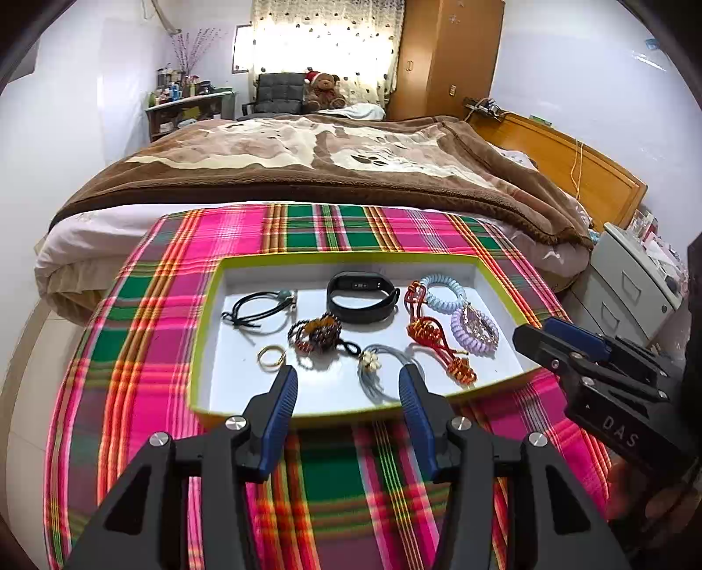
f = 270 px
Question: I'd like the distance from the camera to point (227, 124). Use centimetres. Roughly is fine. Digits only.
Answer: 126

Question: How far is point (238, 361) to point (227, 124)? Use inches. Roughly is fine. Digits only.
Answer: 66

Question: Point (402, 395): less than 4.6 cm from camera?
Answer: no

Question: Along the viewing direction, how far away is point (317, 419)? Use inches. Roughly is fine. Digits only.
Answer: 6

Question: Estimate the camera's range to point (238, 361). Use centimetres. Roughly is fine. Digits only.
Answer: 19

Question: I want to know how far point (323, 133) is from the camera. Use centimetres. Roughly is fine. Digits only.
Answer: 107

